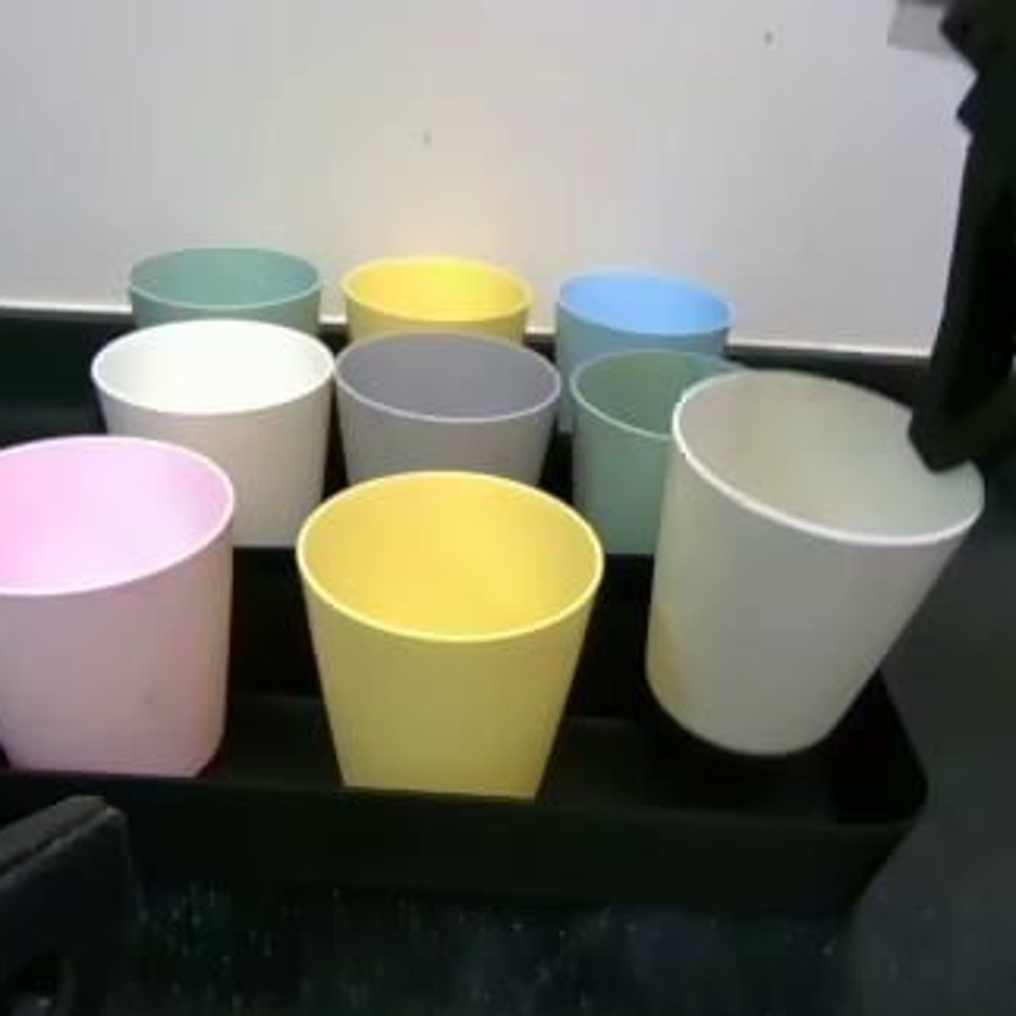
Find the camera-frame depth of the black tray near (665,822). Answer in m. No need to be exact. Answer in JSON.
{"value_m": 0.26}
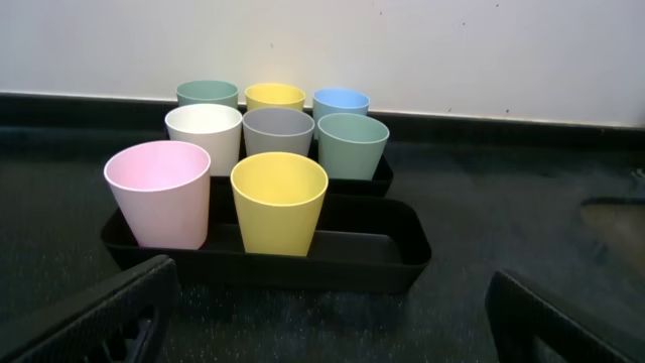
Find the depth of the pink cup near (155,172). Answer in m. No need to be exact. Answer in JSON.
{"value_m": 0.30}
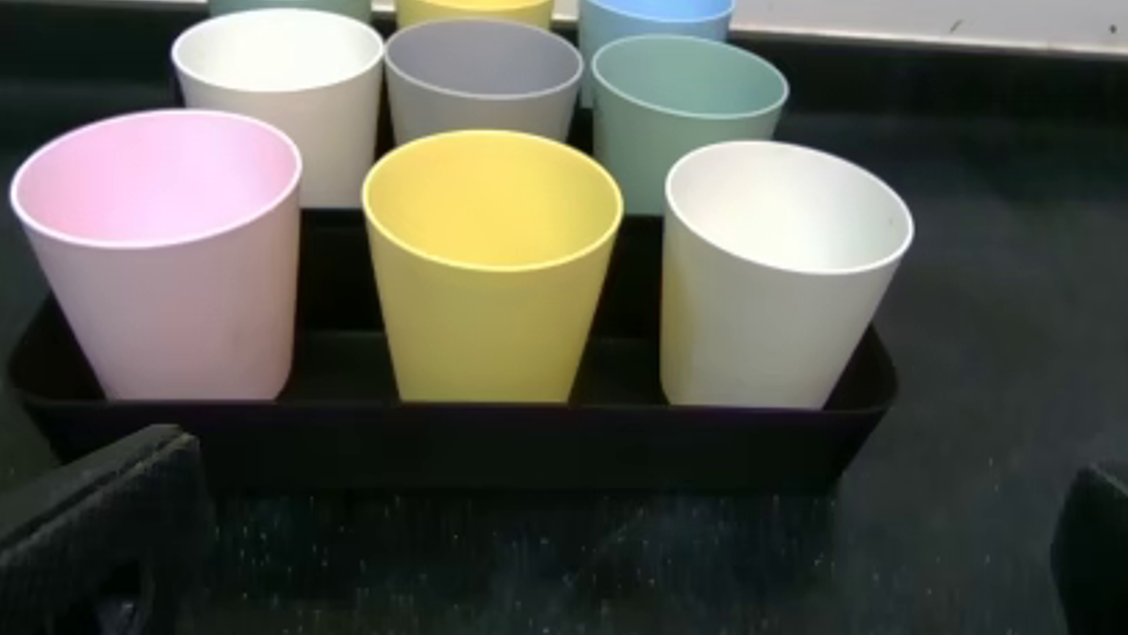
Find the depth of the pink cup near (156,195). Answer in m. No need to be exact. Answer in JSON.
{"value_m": 0.30}
